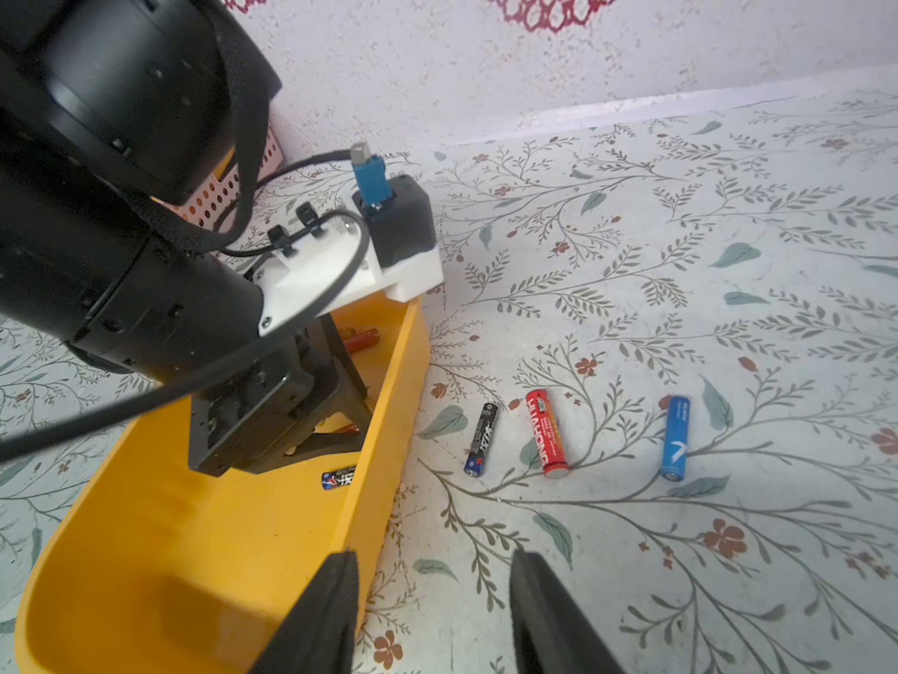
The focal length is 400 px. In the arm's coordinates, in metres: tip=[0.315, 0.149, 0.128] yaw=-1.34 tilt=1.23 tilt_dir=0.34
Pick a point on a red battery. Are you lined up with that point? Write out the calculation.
Red battery: at (546, 433)
Spot straight below the gripper: (510, 657)
Offset right in the picture ≈ 0.033 m
Offset up in the picture ≈ 0.093 m
Picture right, in the arm's axes = (cos(yaw), sin(yaw)) = (cos(-1.34), sin(-1.34)) = (0.229, -0.973)
Picture up, in the arm's axes = (-sin(yaw), cos(yaw)) = (0.973, 0.229)
Move = offset right × picture right + offset up × picture up = 0.033 × (0.229, -0.973) + 0.093 × (0.973, 0.229) = (0.098, -0.011) m
New position = tip + move = (0.315, 0.149) + (0.098, -0.011) = (0.413, 0.138) m
Distance to move = √(0.098² + (-0.011)²) = 0.099 m
Lined up (within 0.02 m)? 0.099 ≥ 0.02, so no
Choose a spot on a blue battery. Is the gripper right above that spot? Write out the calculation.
Blue battery: at (673, 467)
Spot straight below the gripper: (510, 657)
Offset right in the picture ≈ 0.090 m
Offset up in the picture ≈ 0.068 m
Picture right, in the arm's axes = (cos(yaw), sin(yaw)) = (cos(-1.34), sin(-1.34)) = (0.229, -0.973)
Picture up, in the arm's axes = (-sin(yaw), cos(yaw)) = (0.973, 0.229)
Move = offset right × picture right + offset up × picture up = 0.090 × (0.229, -0.973) + 0.068 × (0.973, 0.229) = (0.087, -0.072) m
New position = tip + move = (0.315, 0.149) + (0.087, -0.072) = (0.402, 0.077) m
Distance to move = √(0.087² + (-0.072)²) = 0.113 m
Lined up (within 0.02 m)? 0.113 ≥ 0.02, so no
